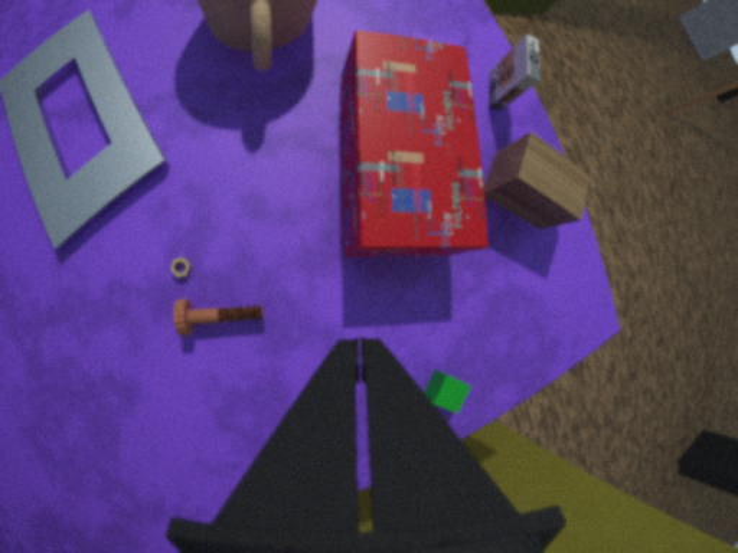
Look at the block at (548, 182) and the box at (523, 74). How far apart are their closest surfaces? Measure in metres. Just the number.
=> 0.033
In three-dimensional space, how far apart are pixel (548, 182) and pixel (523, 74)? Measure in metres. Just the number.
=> 0.068
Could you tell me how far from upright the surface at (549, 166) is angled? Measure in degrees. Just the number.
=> 90
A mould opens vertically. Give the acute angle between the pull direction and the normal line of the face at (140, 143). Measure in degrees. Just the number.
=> 0
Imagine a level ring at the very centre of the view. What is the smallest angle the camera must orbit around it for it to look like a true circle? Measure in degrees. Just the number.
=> 13
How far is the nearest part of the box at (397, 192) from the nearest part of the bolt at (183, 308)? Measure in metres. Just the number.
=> 0.051
